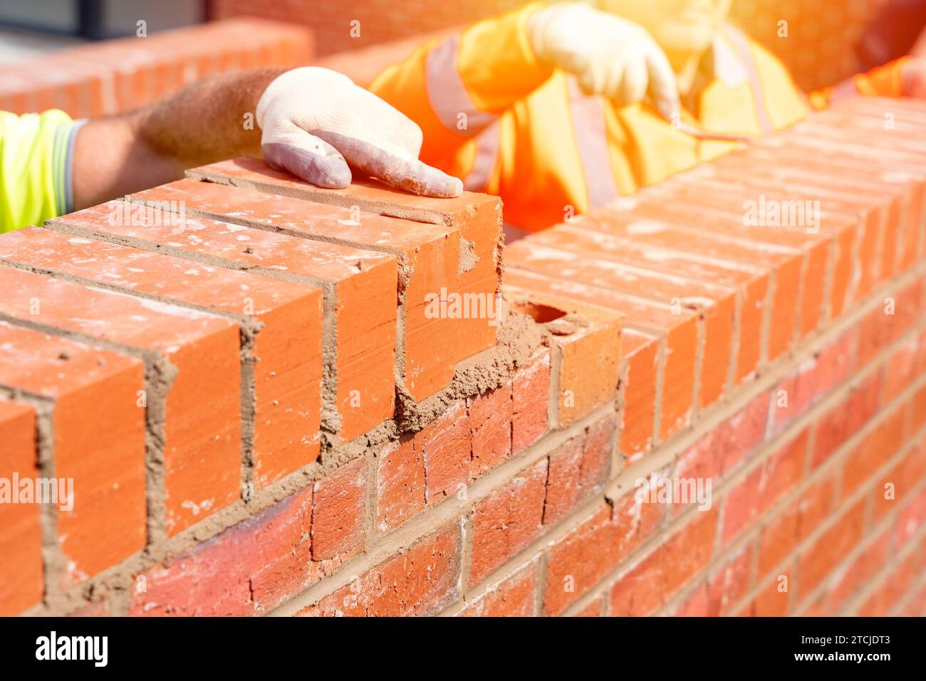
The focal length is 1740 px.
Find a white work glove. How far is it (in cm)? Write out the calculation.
Location: (342, 135)
Edge pixels: (260, 100), (462, 185)
Size in pixels = sqrt((462 - 260)^2 + (185 - 100)^2) = 219 px
Real size: about 14.4 cm
Depth = focal length * real size / size in pixels = 1740 * 14.4 / 219 = 114.4 cm
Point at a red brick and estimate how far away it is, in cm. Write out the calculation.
Location: (289, 262)
Edge pixels: (73, 213), (394, 351)
Size in pixels = sqrt((394 - 73)^2 + (351 - 213)^2) = 349 px
Real size: about 20.4 cm
Depth = focal length * real size / size in pixels = 1740 * 20.4 / 349 = 101.7 cm
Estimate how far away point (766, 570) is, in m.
1.479
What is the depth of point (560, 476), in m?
1.174
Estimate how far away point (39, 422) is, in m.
0.862
